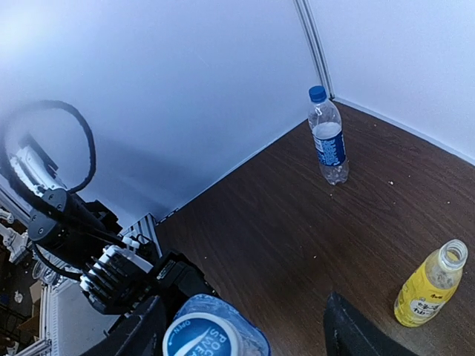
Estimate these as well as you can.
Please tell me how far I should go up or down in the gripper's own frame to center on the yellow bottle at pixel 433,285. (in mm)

The up/down offset of the yellow bottle at pixel 433,285 from the tool axis, in gripper coordinates, is 94 mm down.

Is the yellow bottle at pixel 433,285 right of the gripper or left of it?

To center on the yellow bottle at pixel 433,285, the arm must translate right.

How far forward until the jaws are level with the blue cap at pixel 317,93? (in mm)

Ignoring sideways offset, the blue cap at pixel 317,93 is ahead of the fingertips along the gripper's pointing direction by 368 mm.

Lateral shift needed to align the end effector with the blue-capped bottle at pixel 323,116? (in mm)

Taken left-right from the claw, the blue-capped bottle at pixel 323,116 is located 148 mm right.

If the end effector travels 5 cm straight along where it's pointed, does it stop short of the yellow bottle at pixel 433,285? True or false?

true

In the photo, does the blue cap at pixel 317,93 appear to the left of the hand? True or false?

false

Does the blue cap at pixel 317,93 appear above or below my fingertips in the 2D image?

In the 2D image, the blue cap at pixel 317,93 is above the fingertips.

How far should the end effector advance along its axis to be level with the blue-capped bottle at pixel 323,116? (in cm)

Ignoring sideways offset, the blue-capped bottle at pixel 323,116 is ahead of the fingertips along the gripper's pointing direction by 37.8 cm.

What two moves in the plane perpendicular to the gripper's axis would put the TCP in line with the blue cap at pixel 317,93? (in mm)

In the gripper's own frame, pointing the fingers straight at the blue cap at pixel 317,93 calls for a shift of 129 mm right and 56 mm up.

